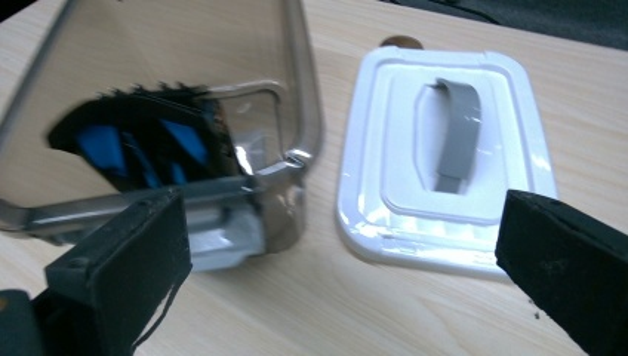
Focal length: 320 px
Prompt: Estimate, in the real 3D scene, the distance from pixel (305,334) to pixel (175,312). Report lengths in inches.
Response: 3.8 in

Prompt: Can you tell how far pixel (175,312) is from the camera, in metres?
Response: 0.233 m

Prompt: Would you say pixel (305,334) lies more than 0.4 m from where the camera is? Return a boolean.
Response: False

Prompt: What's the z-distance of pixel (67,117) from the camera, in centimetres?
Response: 13.8 cm

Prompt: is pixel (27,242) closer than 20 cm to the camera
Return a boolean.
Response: False

